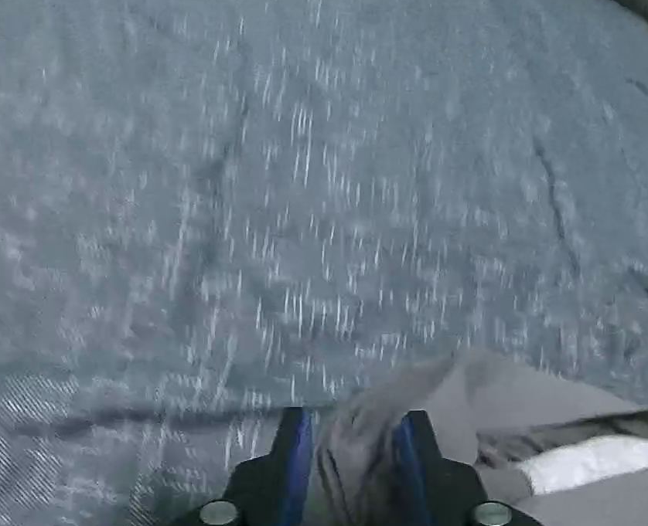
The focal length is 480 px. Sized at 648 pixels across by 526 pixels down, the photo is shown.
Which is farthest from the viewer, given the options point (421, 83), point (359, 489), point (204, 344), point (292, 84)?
point (421, 83)

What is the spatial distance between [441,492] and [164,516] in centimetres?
9.0

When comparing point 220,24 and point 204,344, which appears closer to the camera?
point 204,344

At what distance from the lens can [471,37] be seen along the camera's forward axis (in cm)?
35.1

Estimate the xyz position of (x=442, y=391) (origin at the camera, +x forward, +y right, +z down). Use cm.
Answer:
(15.1, 3.9, 4.2)

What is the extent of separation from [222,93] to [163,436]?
6.36 inches

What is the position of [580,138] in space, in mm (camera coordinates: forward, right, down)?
(317, 192, -98)

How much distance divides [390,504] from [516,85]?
12.43 inches

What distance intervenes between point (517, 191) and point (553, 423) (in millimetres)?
140

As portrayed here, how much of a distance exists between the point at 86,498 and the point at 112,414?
2.9cm

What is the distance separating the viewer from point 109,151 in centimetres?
18.7

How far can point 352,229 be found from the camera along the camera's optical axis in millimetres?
205

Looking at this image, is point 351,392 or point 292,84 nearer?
point 351,392

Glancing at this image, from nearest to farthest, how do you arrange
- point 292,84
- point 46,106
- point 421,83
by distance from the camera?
point 46,106, point 292,84, point 421,83

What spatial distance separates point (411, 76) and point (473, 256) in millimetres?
131

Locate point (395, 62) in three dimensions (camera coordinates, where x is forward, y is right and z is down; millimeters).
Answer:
(286, 44, -130)

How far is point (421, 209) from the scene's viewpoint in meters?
0.222

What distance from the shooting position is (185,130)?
205 mm

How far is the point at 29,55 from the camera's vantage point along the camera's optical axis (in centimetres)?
20.3

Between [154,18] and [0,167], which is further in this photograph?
[154,18]

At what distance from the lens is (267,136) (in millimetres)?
217

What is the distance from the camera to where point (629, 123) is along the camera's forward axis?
379mm

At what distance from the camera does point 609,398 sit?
0.171 metres
